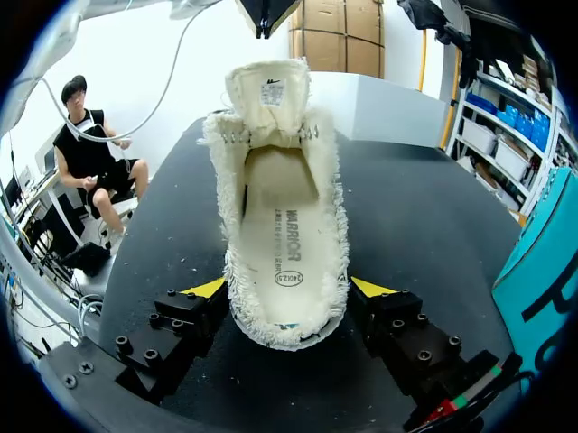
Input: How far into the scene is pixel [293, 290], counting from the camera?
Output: 103 millimeters
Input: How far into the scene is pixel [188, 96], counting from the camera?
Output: 1149 millimeters
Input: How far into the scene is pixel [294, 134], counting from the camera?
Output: 141 millimeters
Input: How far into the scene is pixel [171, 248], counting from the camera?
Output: 154 millimeters
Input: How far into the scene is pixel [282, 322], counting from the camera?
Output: 87 millimeters
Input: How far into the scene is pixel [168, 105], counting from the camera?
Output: 1139 millimeters
